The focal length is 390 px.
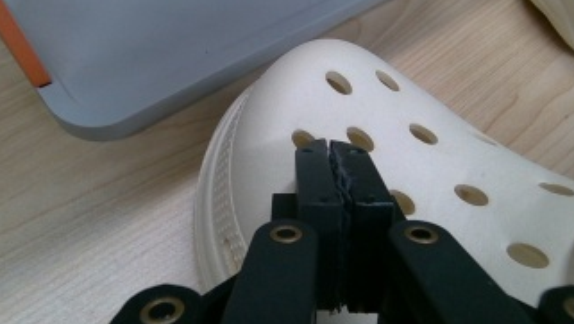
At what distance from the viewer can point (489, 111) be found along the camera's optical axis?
0.220 meters

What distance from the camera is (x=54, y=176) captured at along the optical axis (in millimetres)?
159

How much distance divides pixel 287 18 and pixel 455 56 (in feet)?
0.346

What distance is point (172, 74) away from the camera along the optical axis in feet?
0.589

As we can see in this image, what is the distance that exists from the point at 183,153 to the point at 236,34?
68 mm

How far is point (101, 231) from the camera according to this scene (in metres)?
0.153

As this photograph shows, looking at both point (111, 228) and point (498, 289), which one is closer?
point (498, 289)

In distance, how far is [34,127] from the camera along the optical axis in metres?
0.166

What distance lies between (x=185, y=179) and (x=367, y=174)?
0.323ft

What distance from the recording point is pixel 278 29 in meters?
0.202

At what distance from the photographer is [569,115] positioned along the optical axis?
0.761ft

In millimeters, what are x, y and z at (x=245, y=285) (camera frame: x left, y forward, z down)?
(7, 62, 20)

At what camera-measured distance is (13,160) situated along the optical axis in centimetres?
15.8

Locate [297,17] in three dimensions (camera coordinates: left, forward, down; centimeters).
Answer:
(-0.6, 20.9, -7.7)

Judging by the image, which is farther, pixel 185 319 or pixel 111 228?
pixel 111 228

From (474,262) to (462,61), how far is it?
7.82 inches

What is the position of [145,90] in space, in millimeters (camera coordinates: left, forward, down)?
(62, 172, -32)

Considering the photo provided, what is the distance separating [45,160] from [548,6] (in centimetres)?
30.0

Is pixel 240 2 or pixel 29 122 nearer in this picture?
pixel 29 122

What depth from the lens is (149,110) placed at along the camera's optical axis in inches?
6.70

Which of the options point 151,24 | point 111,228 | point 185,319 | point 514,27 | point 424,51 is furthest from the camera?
point 514,27

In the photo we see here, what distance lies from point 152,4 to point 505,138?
0.200 m

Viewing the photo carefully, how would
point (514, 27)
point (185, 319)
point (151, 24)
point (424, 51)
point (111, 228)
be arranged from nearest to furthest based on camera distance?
point (185, 319) < point (111, 228) < point (151, 24) < point (424, 51) < point (514, 27)
